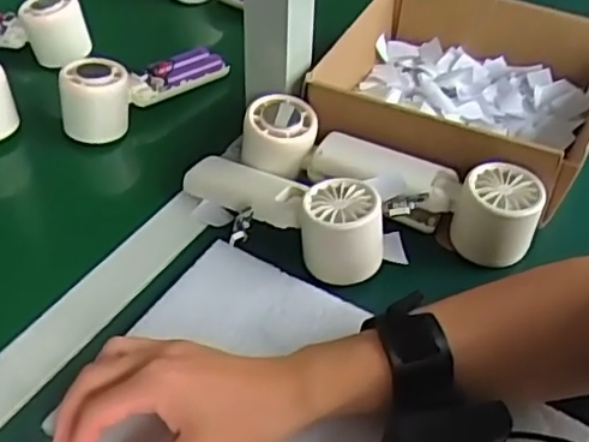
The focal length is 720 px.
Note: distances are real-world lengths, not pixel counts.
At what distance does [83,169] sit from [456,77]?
346mm

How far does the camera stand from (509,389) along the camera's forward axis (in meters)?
0.416

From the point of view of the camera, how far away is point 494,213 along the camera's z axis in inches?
19.38

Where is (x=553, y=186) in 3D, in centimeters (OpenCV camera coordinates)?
(18.4, -2.4, 52.0)

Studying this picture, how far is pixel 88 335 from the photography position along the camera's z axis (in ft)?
1.580

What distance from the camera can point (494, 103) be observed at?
0.643m

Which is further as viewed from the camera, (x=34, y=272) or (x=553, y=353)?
(x=34, y=272)

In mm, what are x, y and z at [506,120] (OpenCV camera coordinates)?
(181, -86, 625)

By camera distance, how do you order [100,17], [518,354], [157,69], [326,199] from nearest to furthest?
[518,354] < [326,199] < [157,69] < [100,17]

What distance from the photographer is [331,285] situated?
502 mm

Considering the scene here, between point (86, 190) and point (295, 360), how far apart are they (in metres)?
0.326

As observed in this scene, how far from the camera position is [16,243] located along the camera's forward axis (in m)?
0.658

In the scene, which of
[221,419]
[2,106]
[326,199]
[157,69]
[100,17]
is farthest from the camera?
[100,17]

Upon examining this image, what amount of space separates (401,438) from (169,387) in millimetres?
124

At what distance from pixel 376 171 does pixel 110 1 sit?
1.329 feet

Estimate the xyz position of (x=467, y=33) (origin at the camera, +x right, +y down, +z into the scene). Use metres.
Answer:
(0.168, -0.183, 0.711)

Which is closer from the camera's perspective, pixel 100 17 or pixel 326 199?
pixel 326 199

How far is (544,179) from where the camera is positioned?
51.7 centimetres

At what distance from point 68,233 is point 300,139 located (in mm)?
256

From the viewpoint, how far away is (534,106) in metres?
0.637

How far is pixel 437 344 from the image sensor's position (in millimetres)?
413

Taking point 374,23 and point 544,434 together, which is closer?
point 544,434

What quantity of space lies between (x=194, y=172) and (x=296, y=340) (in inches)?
6.69
